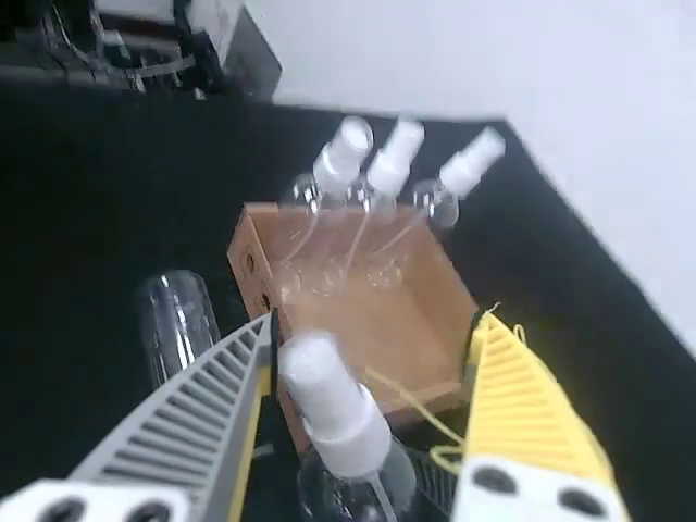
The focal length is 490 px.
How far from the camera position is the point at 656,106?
22.56 inches

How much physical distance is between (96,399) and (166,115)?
27.0 centimetres

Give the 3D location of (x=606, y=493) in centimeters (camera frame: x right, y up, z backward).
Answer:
(4.0, -3.5, -7.2)

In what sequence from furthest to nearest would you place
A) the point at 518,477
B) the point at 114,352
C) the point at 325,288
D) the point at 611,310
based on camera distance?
the point at 611,310 → the point at 325,288 → the point at 114,352 → the point at 518,477

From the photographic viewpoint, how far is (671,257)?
22.79 inches

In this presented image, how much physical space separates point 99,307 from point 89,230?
0.204 feet

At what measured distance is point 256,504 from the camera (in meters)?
0.274

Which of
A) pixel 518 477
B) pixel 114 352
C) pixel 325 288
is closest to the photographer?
pixel 518 477

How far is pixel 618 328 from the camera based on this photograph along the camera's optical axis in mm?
540

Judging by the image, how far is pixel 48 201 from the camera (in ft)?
1.108

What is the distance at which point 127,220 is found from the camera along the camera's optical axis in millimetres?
355

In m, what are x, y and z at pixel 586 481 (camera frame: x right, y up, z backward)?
(0.038, -0.034, -0.075)

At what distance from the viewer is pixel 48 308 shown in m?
0.292

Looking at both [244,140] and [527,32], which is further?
[527,32]

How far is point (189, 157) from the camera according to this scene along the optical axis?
0.425 meters

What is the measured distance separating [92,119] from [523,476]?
16.77 inches

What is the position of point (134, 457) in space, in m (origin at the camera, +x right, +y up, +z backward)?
(-0.032, -0.033, -0.081)

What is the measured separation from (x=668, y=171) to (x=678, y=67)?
115 millimetres

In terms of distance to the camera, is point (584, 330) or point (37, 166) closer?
point (37, 166)

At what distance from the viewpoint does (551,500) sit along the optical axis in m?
0.071

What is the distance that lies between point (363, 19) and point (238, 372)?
0.965m

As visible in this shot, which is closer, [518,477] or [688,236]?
[518,477]

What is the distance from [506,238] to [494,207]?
5.4cm
